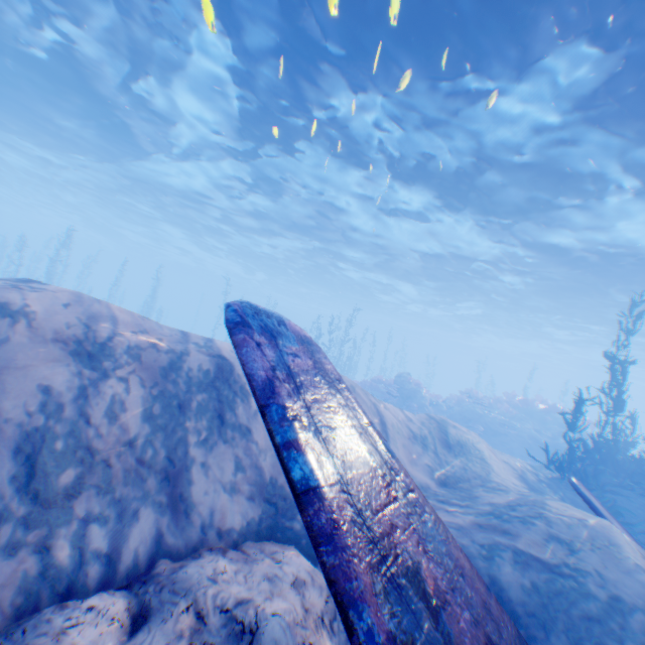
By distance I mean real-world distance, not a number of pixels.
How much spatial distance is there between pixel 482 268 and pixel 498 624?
80.1 feet

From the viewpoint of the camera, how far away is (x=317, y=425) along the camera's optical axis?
3.21 meters

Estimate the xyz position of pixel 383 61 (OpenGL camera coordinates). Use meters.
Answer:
(1.89, 8.08, -10.01)

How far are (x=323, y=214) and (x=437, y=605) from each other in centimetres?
2212

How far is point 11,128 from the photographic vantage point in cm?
2272

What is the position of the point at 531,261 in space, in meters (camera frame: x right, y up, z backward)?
(13.48, 3.93, -20.78)

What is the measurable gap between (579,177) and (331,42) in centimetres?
1050

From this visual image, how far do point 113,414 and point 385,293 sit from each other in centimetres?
3906

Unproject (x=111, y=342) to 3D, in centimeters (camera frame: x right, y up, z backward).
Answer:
(-314, -29, -479)

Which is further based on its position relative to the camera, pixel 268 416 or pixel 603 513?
pixel 603 513

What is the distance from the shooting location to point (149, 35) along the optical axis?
11492mm

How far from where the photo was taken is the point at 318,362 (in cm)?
428

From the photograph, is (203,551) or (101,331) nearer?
(203,551)

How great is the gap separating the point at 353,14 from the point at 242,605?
1268 centimetres

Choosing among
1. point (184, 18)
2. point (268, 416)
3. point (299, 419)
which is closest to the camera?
point (268, 416)

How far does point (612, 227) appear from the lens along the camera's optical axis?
49.2 feet

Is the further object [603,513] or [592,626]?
[603,513]

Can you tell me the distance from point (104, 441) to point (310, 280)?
1692 inches

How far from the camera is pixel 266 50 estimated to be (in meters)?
10.8

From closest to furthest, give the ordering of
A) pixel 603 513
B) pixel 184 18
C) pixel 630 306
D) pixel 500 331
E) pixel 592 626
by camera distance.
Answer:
pixel 592 626 < pixel 603 513 < pixel 184 18 < pixel 630 306 < pixel 500 331

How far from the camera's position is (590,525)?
201 inches

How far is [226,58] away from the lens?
1156cm

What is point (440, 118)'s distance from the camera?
454 inches
